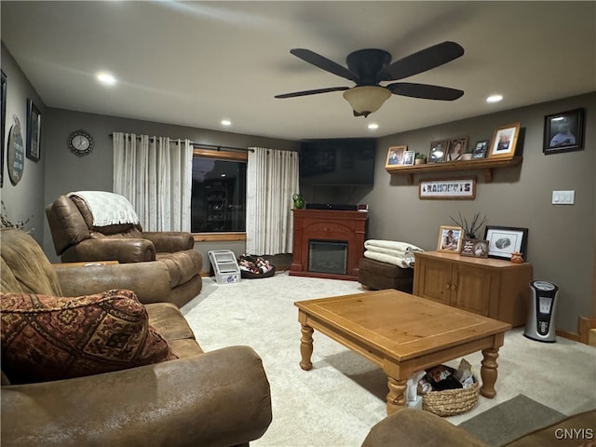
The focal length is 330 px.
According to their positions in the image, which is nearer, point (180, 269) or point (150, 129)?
point (180, 269)

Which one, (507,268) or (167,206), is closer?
(507,268)

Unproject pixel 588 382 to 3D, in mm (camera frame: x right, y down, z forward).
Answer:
(1878, 1028, 2123)

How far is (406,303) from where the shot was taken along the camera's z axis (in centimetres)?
229

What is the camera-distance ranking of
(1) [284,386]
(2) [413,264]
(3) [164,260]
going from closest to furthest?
1. (1) [284,386]
2. (3) [164,260]
3. (2) [413,264]

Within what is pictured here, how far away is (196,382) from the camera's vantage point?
804 mm

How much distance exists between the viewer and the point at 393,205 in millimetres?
4840

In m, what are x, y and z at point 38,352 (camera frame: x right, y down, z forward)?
(-0.60, 0.30, 0.76)

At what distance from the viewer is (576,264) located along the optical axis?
291 centimetres

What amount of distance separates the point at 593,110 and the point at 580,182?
2.00 ft

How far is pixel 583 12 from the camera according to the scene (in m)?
1.72

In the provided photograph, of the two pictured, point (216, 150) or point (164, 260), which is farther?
point (216, 150)

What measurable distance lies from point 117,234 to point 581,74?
4.39 metres

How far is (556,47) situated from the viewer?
82.0 inches

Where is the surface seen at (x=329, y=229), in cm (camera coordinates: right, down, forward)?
(48, 9, 503)

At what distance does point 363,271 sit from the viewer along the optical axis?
14.2ft

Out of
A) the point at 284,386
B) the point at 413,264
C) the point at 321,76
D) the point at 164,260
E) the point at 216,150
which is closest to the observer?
the point at 284,386

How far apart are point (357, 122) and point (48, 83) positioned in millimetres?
3233

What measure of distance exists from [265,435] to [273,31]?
7.26ft

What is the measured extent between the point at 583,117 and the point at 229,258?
424cm

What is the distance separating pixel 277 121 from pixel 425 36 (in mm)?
2395

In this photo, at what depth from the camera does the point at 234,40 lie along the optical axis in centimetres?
212

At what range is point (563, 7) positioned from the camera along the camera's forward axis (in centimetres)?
168
